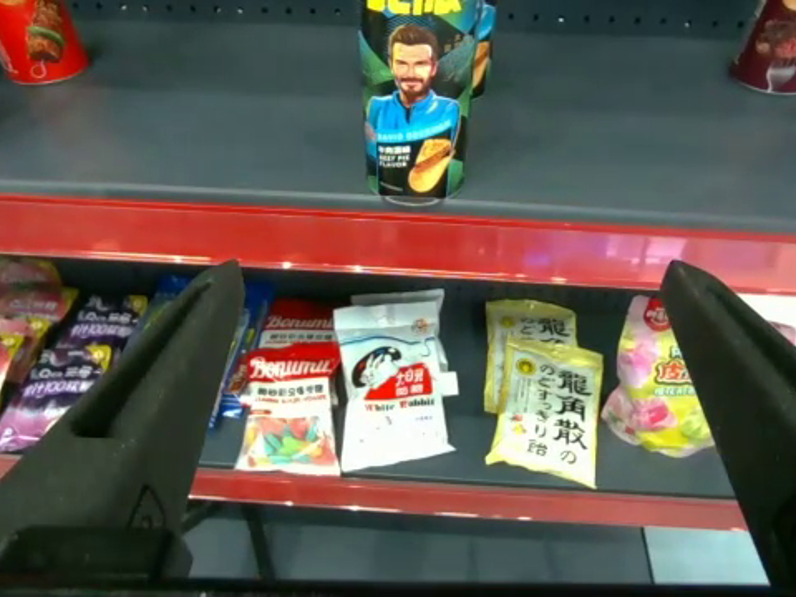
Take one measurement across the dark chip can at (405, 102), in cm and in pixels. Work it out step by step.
True size ≈ 6.0 cm
Opposite edges: (364, 102), (470, 102)
Size in pixels = 470 - 364 = 106 px
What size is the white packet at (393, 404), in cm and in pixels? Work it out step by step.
True size ≈ 21.1 cm
Opposite edges: (387, 306), (398, 461)
Size in pixels = √((398 - 387)² + (461 - 306)²) = 155 px
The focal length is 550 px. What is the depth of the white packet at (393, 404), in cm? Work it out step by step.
Distance = focal length × true size / size in pixels = 550 × 21.1 / 155 = 74.9 cm
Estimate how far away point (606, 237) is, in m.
0.349
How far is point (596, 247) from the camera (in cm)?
35.2
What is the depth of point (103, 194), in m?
0.363
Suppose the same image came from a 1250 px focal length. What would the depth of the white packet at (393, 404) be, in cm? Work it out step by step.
Distance = focal length × true size / size in pixels = 1250 × 21.1 / 155 = 170.2 cm
